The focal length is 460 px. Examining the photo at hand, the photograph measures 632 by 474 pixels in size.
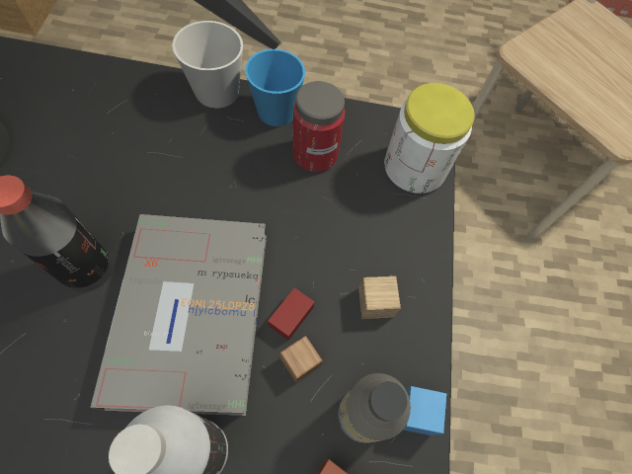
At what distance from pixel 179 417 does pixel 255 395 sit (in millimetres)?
165

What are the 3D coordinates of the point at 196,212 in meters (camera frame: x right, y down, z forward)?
(-0.150, -0.030, 0.589)

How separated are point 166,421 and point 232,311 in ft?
0.593

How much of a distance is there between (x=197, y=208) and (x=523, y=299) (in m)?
1.108

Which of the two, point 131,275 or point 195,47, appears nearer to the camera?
point 131,275

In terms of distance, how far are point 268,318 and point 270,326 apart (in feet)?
0.039

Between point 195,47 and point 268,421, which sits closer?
point 268,421

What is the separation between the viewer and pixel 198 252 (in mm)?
530

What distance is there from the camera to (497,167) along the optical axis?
1.552 meters

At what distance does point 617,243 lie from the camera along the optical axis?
1449 millimetres

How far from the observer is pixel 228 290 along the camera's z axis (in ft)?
1.682

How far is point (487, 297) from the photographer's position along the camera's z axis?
1342mm

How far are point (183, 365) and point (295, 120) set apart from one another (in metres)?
0.301

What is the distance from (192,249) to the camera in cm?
53.2

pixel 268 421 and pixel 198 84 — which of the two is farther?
pixel 198 84

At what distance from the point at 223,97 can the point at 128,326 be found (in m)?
0.329

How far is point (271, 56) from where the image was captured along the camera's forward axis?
0.618 meters

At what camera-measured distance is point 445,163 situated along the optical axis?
0.556 m

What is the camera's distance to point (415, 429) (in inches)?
18.06

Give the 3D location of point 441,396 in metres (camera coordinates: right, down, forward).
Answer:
(0.130, 0.164, 0.463)

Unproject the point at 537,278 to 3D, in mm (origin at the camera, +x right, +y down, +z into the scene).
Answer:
(690, 131, 1378)
